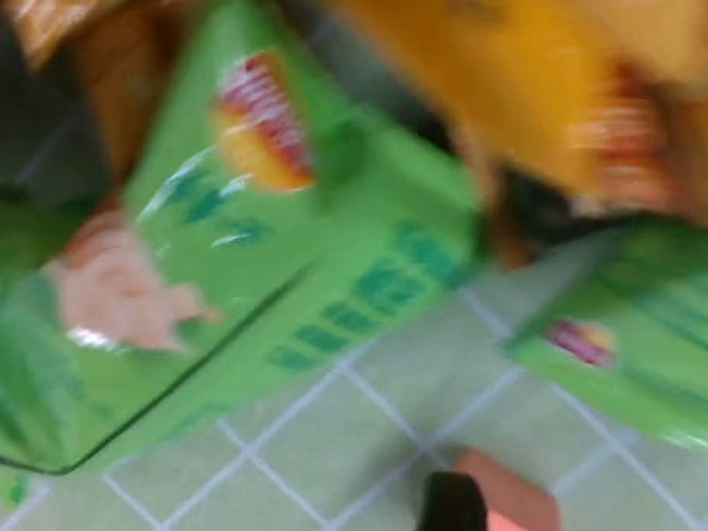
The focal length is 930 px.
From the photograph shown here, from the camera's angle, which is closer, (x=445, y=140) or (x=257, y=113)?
(x=257, y=113)

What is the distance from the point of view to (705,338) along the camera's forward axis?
0.770ft

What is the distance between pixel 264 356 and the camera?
0.778 feet

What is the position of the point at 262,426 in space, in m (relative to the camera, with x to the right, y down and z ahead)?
(-0.033, 0.058, 0.333)

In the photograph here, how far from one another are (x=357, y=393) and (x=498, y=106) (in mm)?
132

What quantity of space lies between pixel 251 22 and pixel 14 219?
86mm

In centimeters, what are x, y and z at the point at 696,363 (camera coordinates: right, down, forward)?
(8.7, 2.5, 23.7)

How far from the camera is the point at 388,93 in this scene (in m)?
0.301

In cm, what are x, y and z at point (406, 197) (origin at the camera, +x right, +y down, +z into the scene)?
(1.2, -1.6, 22.0)

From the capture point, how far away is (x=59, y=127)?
1.066 ft

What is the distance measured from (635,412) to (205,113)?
0.142m

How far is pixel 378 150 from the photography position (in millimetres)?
220

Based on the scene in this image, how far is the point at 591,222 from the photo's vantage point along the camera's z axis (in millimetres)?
278

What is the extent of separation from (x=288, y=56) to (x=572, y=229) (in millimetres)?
107

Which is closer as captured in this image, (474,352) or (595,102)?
(595,102)

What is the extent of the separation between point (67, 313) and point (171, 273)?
3.0cm

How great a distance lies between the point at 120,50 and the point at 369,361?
0.130 meters

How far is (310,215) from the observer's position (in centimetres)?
21.8

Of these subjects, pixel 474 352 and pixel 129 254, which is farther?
pixel 474 352

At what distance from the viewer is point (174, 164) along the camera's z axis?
22.0 centimetres

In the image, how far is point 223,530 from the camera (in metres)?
0.345
